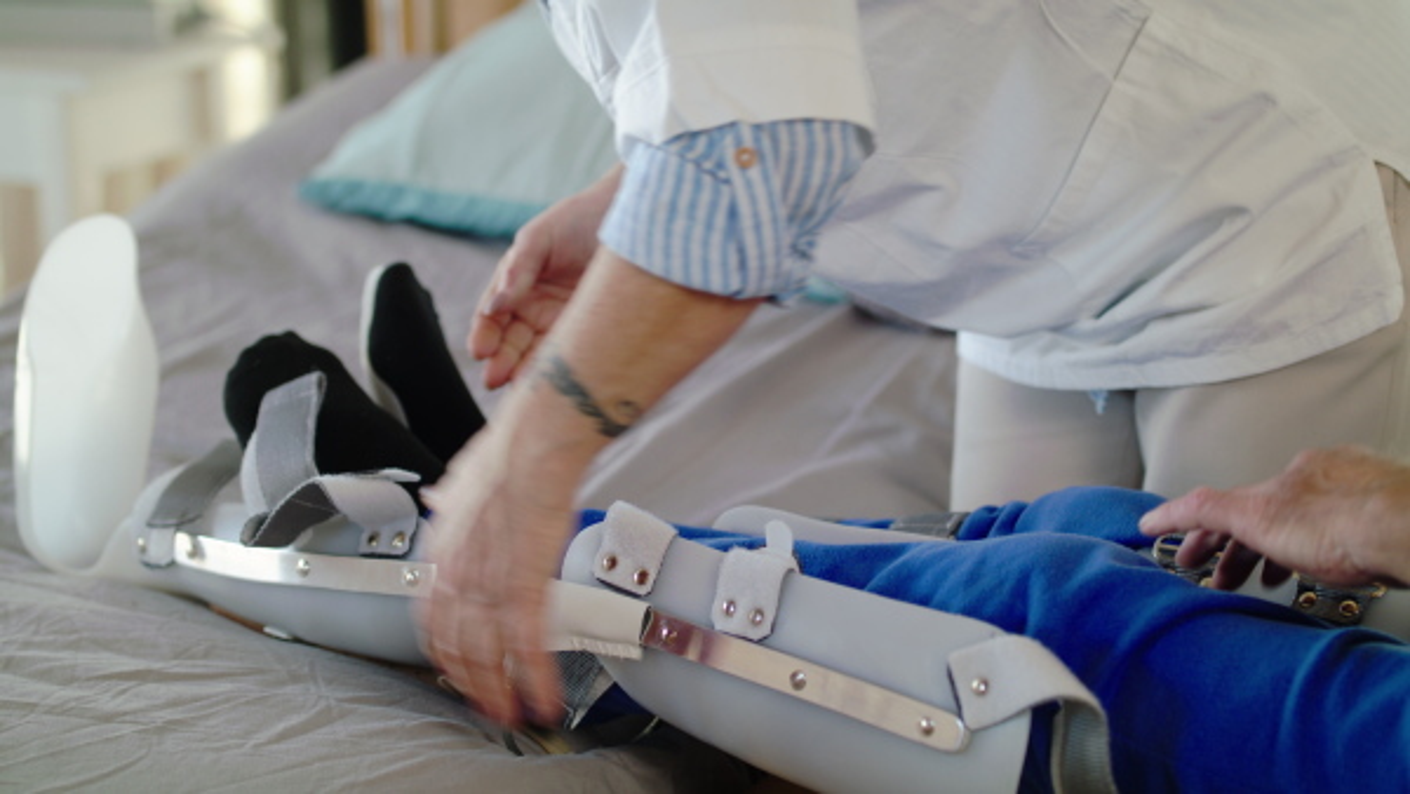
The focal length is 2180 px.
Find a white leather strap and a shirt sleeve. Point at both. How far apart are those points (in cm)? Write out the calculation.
White leather strap: pixel (753, 586), depth: about 126.4 cm
Shirt sleeve: pixel (734, 205), depth: about 116.2 cm
Gap across the image: about 21.3 cm
Depth gap = 126.4 - 116.2 = 10.2 cm
Straight-line distance = sqrt(gap across the image^2 + depth gap^2) = sqrt(21.3^2 + 10.2^2) = 23.6 cm
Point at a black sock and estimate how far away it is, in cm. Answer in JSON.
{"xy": [337, 414], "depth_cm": 153.4}
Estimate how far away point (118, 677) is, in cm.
132.9
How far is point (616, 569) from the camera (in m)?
1.29
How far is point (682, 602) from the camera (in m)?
1.28
